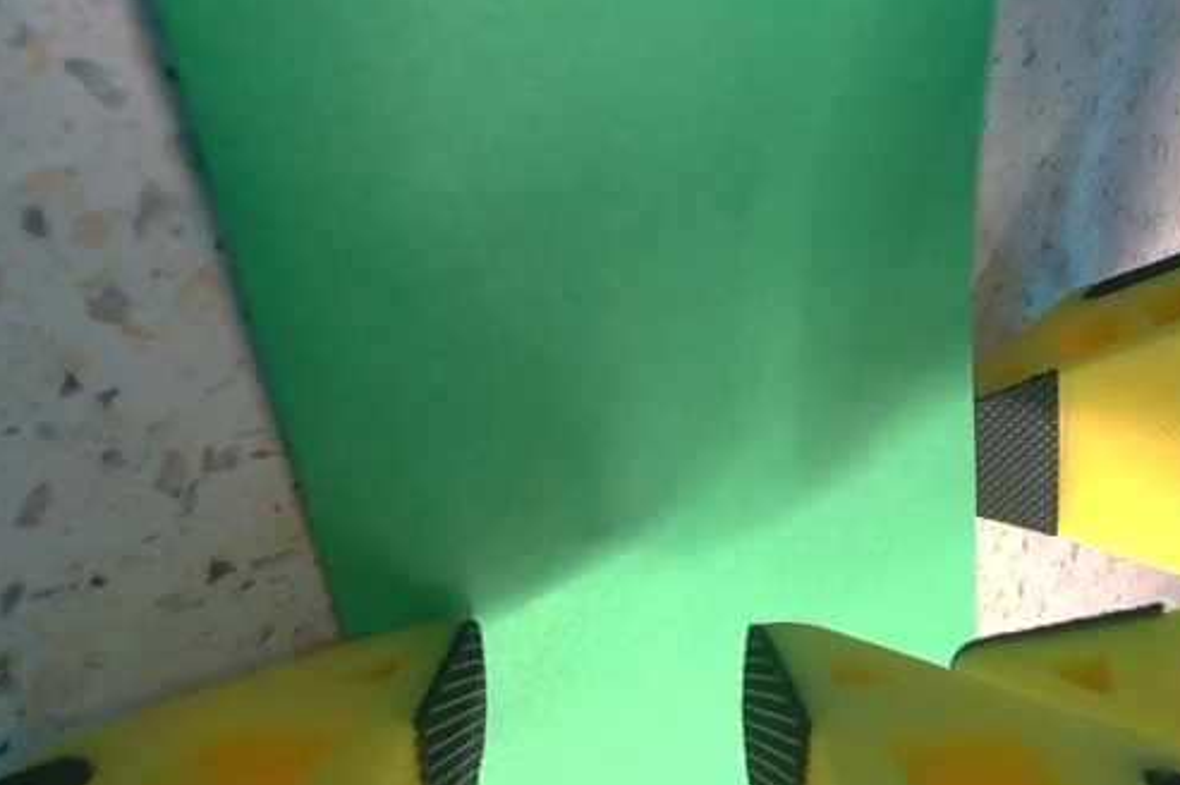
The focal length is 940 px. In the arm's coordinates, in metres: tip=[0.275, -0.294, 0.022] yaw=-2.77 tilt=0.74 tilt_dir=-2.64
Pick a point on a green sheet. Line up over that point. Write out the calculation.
Green sheet: at (582, 56)
Spot straight below the gripper: (553, 618)
Offset right in the image ≈ 0.005 m
Offset up in the image ≈ 0.057 m
Image right, in the arm's axes = (cos(yaw), sin(yaw)) = (cos(-2.77), sin(-2.77)) = (-0.932, -0.363)
Image up, in the arm's axes = (-sin(yaw), cos(yaw)) = (0.363, -0.932)
Move = offset right × image right + offset up × image up = 0.005 × (-0.932, -0.363) + 0.057 × (0.363, -0.932) = (0.016, -0.055) m
Goal = tip + move = (0.275, -0.294) + (0.016, -0.055) = (0.291, -0.349) m
Distance to move = √(0.016² + (-0.055)²) = 0.057 m
Already lined up (within 0.02 m)? 0.057 ≥ 0.02, so no
